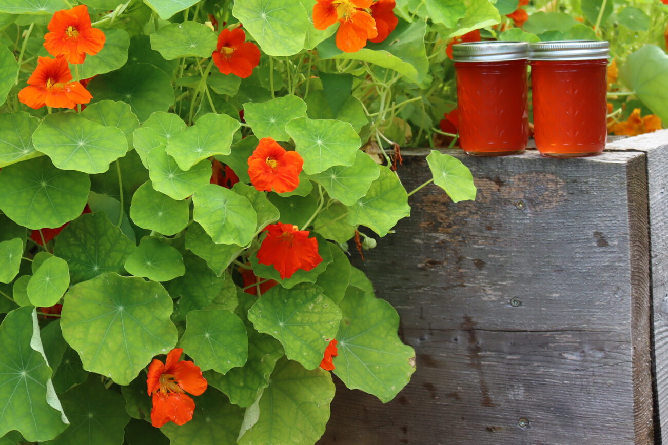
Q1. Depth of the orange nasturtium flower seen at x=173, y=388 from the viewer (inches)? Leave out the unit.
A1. 38.9

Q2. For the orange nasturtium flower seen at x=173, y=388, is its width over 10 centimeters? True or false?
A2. False.

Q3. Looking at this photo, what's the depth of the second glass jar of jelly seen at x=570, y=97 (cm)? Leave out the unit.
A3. 114.9

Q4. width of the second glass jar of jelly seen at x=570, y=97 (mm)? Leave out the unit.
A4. 67

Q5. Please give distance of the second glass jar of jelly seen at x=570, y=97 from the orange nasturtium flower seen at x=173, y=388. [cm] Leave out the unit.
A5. 45.1

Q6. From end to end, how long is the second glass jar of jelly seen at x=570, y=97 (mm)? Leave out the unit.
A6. 103

